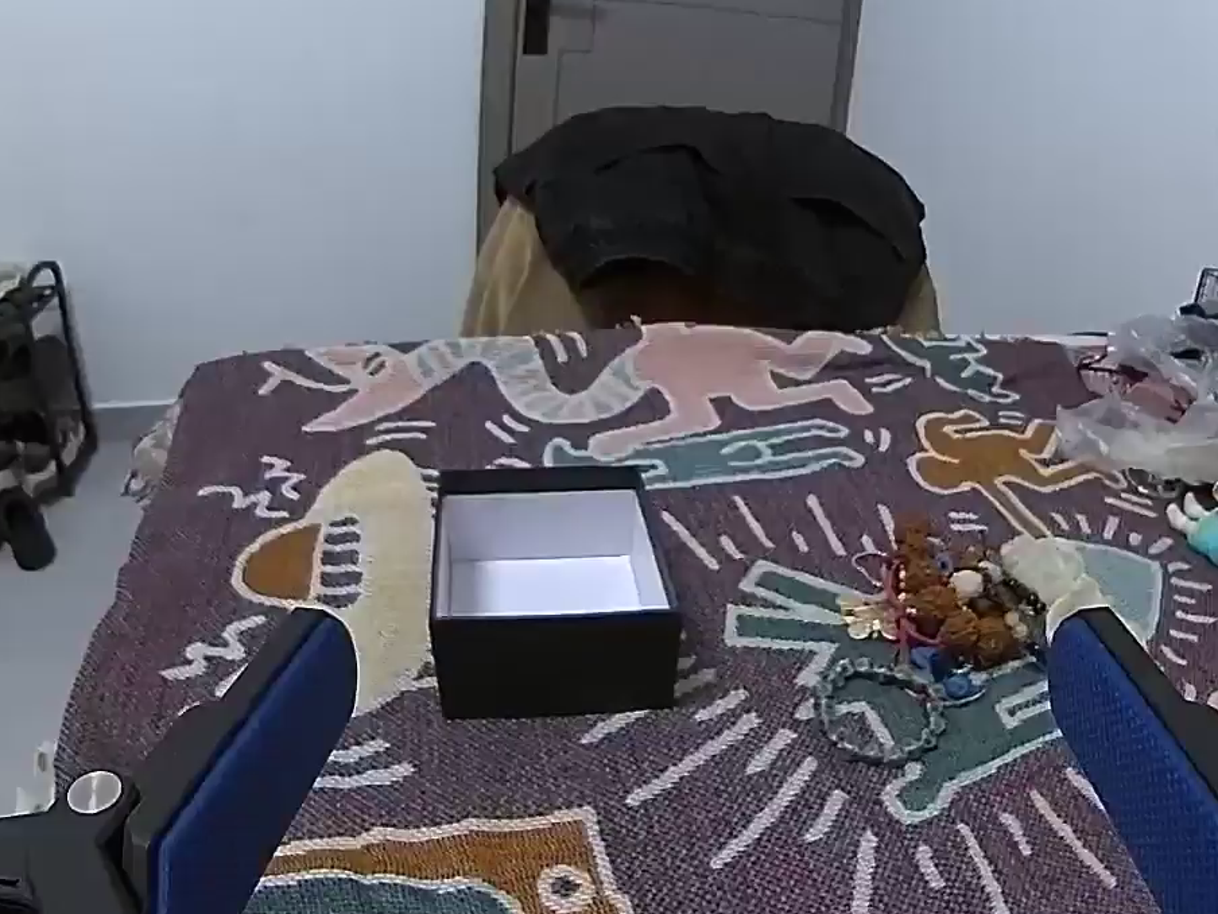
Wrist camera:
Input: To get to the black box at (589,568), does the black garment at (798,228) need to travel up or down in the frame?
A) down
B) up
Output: A) down
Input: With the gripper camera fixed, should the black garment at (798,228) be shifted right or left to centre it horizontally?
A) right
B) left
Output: B) left
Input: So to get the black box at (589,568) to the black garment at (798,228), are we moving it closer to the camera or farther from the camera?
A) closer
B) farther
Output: B) farther
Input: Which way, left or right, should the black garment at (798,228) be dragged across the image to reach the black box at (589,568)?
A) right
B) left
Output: B) left
